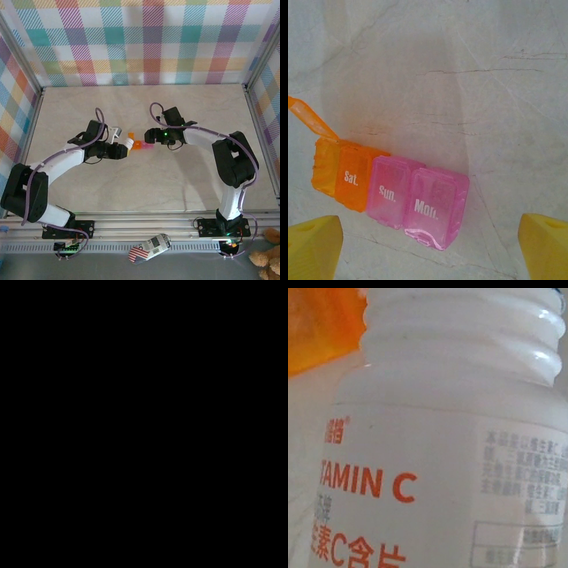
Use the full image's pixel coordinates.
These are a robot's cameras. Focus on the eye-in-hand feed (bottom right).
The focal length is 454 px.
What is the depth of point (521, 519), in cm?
7.0
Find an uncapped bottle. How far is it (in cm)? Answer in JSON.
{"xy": [450, 470], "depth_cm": 6.8}
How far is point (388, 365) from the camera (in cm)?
7.4
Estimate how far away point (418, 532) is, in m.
0.067
